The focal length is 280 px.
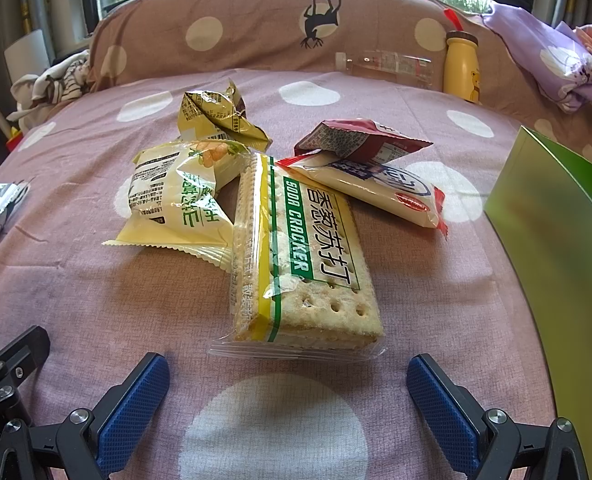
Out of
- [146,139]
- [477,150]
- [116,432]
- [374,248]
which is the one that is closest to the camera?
[116,432]

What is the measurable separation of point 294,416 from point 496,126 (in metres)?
0.425

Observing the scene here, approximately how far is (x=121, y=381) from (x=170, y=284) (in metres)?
0.052

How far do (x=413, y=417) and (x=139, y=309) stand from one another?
0.129m

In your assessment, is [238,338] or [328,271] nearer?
[238,338]

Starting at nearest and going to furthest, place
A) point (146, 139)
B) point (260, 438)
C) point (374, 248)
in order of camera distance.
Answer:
point (260, 438)
point (374, 248)
point (146, 139)

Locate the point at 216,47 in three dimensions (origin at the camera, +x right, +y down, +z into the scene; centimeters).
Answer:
(-13.6, -34.9, 40.7)

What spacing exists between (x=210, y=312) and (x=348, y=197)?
101mm

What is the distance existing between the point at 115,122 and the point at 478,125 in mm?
438

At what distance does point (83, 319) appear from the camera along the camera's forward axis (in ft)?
0.360

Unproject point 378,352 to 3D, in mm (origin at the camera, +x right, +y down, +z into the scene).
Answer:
(34, 45, 105)

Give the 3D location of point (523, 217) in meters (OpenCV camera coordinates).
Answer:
(0.136, -0.019, 0.129)

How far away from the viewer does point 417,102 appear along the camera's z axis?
0.309 m

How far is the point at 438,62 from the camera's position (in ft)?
1.270

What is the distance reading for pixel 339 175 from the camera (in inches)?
5.66

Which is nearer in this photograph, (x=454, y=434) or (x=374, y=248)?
(x=454, y=434)

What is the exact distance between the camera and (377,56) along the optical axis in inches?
15.38

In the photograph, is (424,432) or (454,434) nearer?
(454,434)

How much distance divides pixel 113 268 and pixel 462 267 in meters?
0.191

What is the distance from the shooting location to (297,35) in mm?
396

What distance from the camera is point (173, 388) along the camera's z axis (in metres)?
0.092

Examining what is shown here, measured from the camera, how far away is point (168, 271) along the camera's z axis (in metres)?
0.131

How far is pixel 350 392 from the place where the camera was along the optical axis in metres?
0.094
